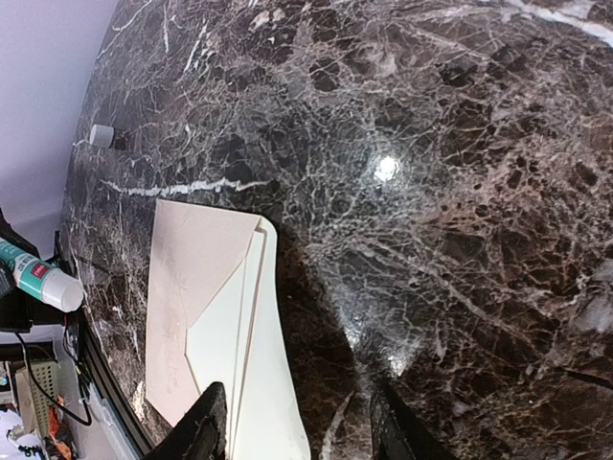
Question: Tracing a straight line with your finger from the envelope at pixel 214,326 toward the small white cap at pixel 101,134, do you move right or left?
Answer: Left.

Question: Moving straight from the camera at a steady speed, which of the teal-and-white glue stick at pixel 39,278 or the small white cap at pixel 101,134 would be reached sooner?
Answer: The teal-and-white glue stick.

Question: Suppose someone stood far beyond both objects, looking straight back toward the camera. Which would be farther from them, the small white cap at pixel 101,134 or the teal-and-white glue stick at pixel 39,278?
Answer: The teal-and-white glue stick.

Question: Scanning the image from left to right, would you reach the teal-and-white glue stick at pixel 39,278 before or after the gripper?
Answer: Before.

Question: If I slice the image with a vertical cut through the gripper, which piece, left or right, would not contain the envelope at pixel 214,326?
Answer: Right.

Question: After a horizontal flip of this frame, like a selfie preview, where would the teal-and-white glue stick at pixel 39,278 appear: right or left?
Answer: Right.

